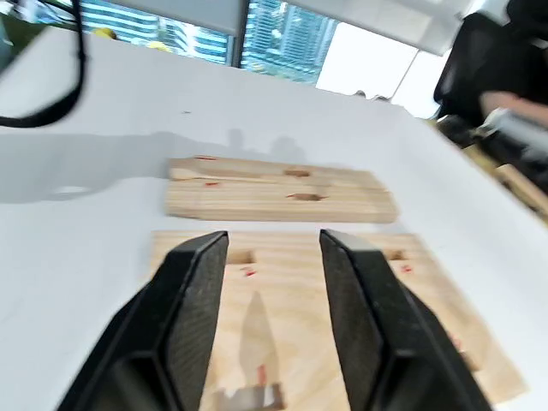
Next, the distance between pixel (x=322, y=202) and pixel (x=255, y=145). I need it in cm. 13 cm
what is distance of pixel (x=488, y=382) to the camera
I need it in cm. 17 cm
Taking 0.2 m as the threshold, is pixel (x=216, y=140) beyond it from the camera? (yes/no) Yes
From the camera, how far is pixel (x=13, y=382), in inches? 5 in
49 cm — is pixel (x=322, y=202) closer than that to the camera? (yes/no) Yes
